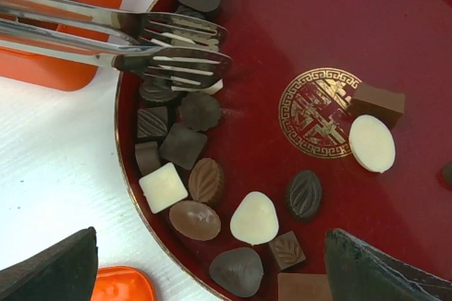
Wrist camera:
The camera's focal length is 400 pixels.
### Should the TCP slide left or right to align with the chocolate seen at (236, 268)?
Hmm, right.

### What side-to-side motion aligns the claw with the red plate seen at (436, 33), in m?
From here, 0.168 metres right.

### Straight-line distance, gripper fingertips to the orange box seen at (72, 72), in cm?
My estimate: 21.0 centimetres.

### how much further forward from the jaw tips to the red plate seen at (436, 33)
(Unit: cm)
The red plate seen at (436, 33): 19.6 centimetres.

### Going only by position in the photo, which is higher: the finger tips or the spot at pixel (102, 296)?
The finger tips are higher in the photo.

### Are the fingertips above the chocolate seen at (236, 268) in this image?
Yes.

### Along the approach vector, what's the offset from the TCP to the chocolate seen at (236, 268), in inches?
About 1.7 inches, forward only.

